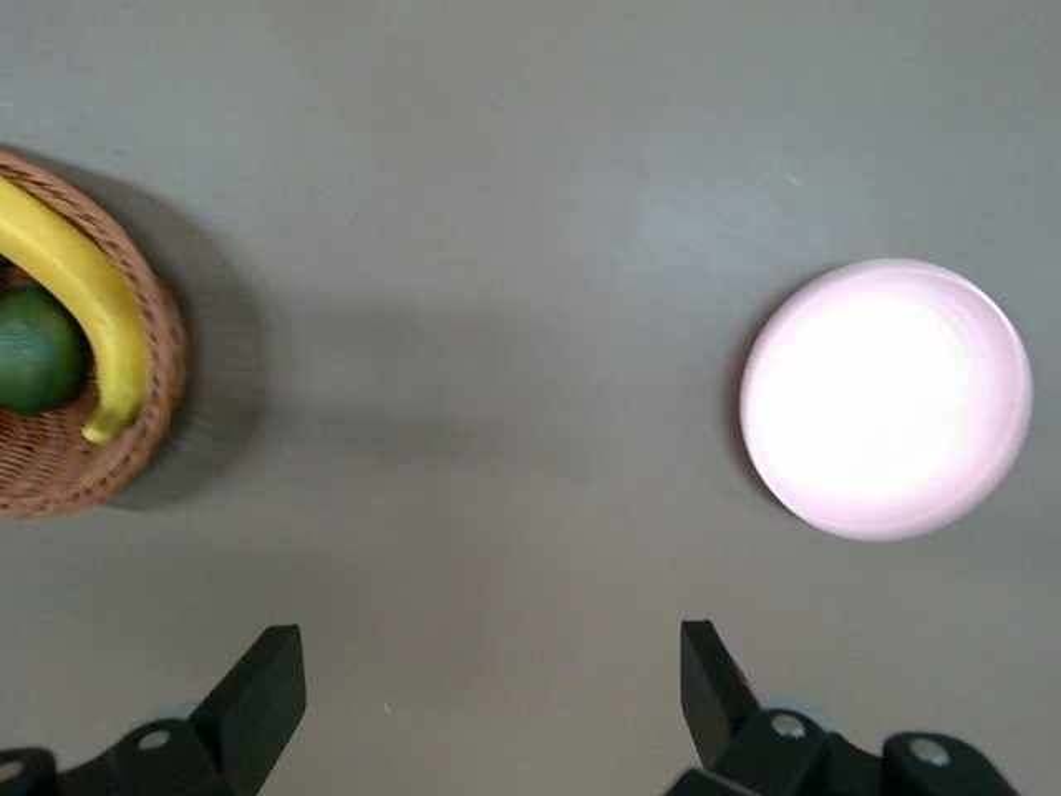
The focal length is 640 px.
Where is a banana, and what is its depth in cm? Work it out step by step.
Location: (42, 241)
Endpoints: (31, 196), (132, 417)
Size in the image = sqrt((132 - 31)^2 + (417 - 196)^2) = 243 px
Actual size: about 15.1 cm
Depth = focal length * actual size / size in the image = 640 * 15.1 / 243 = 39.8 cm
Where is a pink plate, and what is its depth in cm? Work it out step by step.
Location: (886, 390)
Endpoints: (776, 495), (994, 304)
Size in the image = sqrt((994 - 776)^2 + (495 - 304)^2) = 290 px
Actual size: about 19.7 cm
Depth = focal length * actual size / size in the image = 640 * 19.7 / 290 = 43.5 cm
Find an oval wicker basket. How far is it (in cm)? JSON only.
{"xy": [53, 471], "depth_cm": 46.4}
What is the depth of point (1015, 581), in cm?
49.0
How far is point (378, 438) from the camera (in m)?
0.49
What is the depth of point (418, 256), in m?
0.47
